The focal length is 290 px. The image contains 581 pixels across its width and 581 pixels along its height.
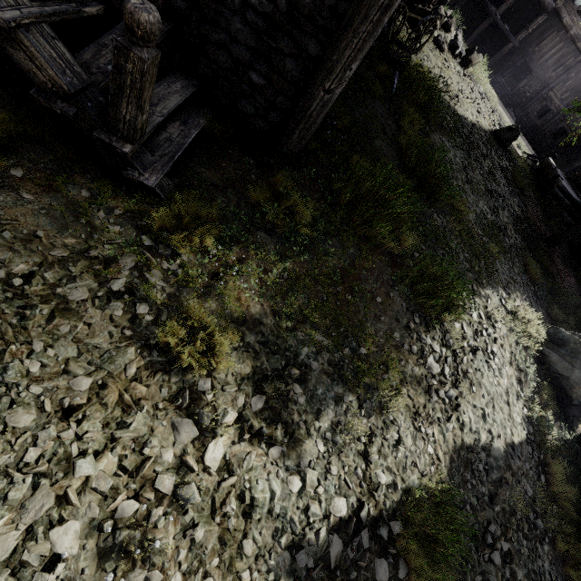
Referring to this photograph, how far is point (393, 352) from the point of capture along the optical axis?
470 centimetres

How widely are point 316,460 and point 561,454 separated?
266 inches

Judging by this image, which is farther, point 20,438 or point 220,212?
point 220,212

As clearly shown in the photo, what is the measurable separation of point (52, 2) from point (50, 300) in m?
2.94

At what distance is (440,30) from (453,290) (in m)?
15.5

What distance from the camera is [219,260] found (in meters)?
4.00

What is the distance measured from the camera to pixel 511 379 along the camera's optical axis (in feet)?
20.9

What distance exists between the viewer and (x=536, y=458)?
588 cm

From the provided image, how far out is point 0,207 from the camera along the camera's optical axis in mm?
2916

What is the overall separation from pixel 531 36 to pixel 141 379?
113 ft

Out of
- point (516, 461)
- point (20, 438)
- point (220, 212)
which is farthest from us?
point (516, 461)

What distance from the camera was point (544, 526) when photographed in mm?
5121

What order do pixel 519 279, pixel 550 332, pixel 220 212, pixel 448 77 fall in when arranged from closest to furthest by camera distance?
pixel 220 212, pixel 550 332, pixel 519 279, pixel 448 77

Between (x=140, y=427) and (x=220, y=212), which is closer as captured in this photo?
(x=140, y=427)

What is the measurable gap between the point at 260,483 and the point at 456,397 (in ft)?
12.2

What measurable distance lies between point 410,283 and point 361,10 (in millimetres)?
4078

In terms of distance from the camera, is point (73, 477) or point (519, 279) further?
point (519, 279)

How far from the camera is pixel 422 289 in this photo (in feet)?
16.9

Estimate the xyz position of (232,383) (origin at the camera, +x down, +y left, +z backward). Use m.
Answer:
(1.09, 0.68, -3.40)

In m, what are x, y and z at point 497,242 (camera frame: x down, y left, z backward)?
(-1.45, -6.28, -8.84)

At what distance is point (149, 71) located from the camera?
2.77m

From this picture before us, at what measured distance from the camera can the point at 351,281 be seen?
4.88 meters

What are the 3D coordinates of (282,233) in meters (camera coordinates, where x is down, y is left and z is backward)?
(-0.93, 0.13, -4.77)
